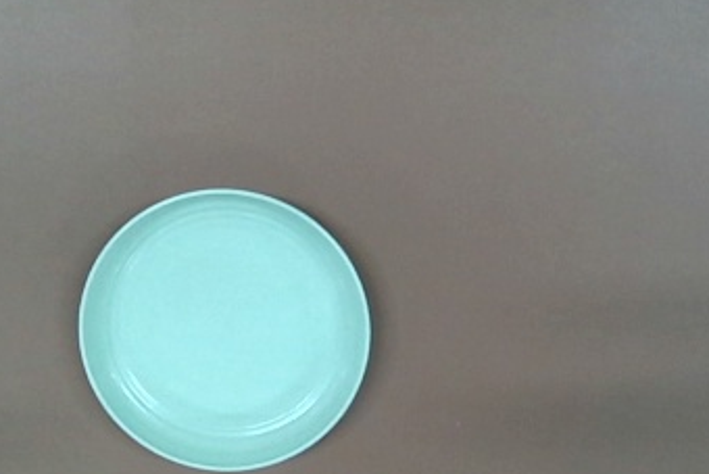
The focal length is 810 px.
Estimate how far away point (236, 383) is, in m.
0.58
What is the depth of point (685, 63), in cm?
53.8
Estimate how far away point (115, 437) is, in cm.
59.1
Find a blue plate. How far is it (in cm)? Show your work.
Position in the image: (226, 324)
Endpoints: (80, 330), (370, 330)
Apparent size = 370 - 80 = 290 px
Actual size: about 19.8 cm
Distance from the camera = focal length * actual size / apparent size = 810 * 19.8 / 290 = 55.3 cm
